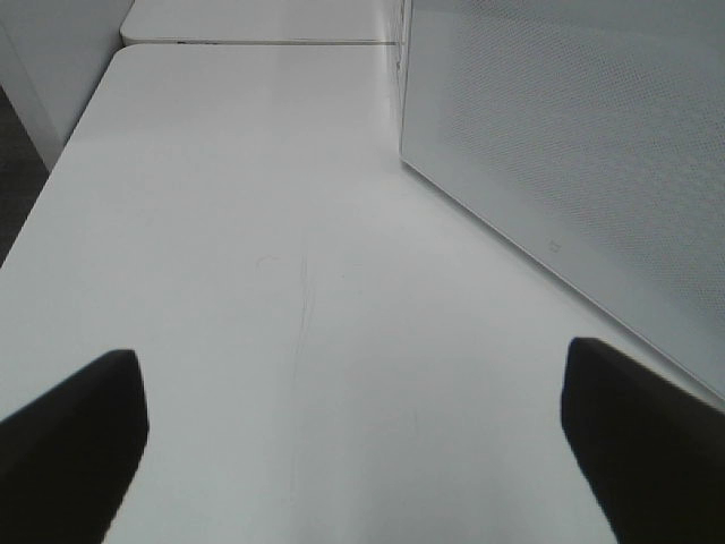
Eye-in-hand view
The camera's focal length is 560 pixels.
Prompt: Say how much deeper the surface at [159, 445] sits than the surface at [694, 167]. [cm] Use a full sentence.
Response: The extra depth of the surface at [159, 445] over the surface at [694, 167] is 5.3 centimeters.

Prompt: Say how much deeper the surface at [224, 164] sits than the surface at [666, 143]. [cm] Use a full sentence.
Response: The extra depth of the surface at [224, 164] over the surface at [666, 143] is 23.2 centimeters.

Prompt: Say how much deeper the surface at [207, 176] sits than the surface at [506, 19]. [cm] Use a full sentence.
Response: The extra depth of the surface at [207, 176] over the surface at [506, 19] is 17.6 centimeters.

Prompt: what is distance of the surface at [474, 518] to the camera
[cm] Use a full sentence.
Response: From where the picture was taken, the surface at [474, 518] is about 32.8 centimeters away.

Prompt: Find the real distance, not the image one, between the surface at [224, 164] and the surface at [666, 143]. [cm] Use a full sentence.
Response: The 3D distance between the surface at [224, 164] and the surface at [666, 143] comes to 38.0 centimeters.

